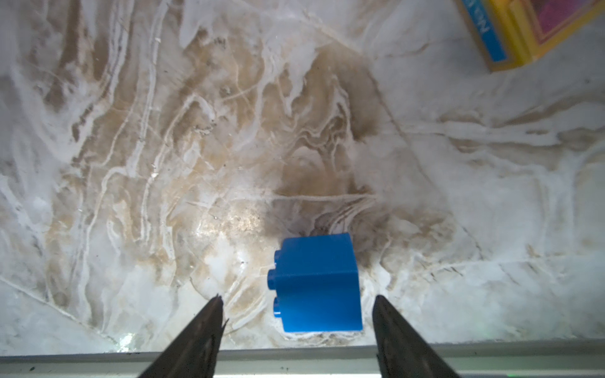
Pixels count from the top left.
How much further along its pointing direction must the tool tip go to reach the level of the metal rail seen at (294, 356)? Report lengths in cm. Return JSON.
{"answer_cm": 2.5}
